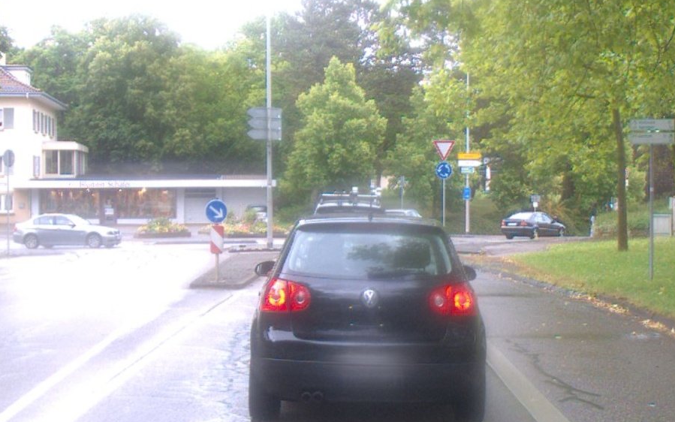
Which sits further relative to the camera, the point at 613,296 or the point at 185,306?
the point at 613,296

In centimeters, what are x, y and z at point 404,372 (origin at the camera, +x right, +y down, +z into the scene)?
(45, 103, 812)

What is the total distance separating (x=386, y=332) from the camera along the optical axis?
8.20 metres

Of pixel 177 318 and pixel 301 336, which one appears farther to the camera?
pixel 177 318

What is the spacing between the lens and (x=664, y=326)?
56.2 feet

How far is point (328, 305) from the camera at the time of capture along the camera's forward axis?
8246mm

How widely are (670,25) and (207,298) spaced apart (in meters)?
10.4

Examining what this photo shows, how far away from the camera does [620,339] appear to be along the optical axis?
594 inches

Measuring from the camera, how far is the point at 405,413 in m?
8.62

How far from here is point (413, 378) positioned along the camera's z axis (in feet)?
26.7

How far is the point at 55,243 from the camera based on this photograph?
50.1m

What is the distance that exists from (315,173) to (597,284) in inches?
2234

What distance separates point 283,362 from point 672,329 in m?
9.86

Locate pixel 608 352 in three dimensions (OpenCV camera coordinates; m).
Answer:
(3.08, 1.53, 13.76)

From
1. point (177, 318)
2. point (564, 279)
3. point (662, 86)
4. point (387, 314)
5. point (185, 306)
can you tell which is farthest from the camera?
point (662, 86)

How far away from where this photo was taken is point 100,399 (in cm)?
976

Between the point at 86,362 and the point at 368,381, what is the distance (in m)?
4.89

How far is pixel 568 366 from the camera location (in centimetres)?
1236

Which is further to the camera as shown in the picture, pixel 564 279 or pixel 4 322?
pixel 564 279

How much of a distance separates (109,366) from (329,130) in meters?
66.8

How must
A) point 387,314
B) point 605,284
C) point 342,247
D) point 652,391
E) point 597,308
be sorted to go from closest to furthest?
point 387,314 < point 342,247 < point 652,391 < point 597,308 < point 605,284

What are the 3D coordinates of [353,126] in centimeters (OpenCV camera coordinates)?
(103, -521, 7855)

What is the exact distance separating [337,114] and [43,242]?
32341 mm
